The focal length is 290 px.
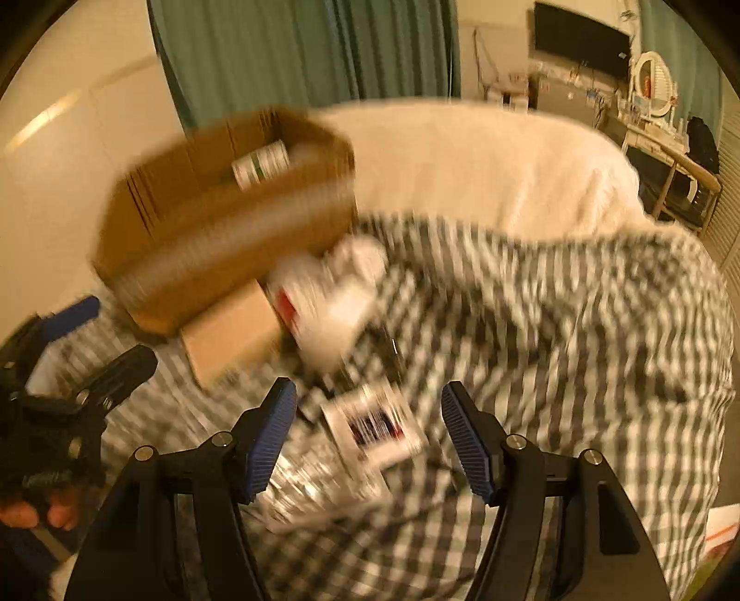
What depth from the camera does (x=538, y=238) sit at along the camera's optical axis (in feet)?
1.017

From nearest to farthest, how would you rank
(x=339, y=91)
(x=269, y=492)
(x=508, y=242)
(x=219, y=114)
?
(x=269, y=492) → (x=508, y=242) → (x=219, y=114) → (x=339, y=91)

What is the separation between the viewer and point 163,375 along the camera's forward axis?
23.5 centimetres

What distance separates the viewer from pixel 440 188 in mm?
365

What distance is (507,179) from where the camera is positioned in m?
0.354

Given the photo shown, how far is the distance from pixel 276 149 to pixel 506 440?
1.244 ft

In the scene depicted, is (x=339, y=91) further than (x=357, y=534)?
Yes

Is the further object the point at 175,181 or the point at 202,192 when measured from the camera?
the point at 202,192

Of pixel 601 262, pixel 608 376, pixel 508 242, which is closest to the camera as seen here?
pixel 608 376

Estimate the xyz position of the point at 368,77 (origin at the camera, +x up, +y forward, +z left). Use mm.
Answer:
(1893, 1754, 19)

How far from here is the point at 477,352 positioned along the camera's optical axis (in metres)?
0.234

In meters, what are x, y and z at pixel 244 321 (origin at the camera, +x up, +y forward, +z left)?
(-0.011, 0.261, 0.124)

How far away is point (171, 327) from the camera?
9.74 inches

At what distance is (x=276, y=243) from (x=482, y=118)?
0.447 m

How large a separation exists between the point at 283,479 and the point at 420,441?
0.357ft

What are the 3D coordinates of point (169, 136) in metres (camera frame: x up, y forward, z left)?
(0.688, 0.759, 0.797)

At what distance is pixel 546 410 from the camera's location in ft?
0.557

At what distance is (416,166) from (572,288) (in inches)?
11.26

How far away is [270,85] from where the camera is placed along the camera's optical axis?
116.3cm

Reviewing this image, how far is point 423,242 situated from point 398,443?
0.616 feet

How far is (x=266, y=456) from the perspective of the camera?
0.081 m

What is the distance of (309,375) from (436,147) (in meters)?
0.384

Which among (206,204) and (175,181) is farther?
(175,181)
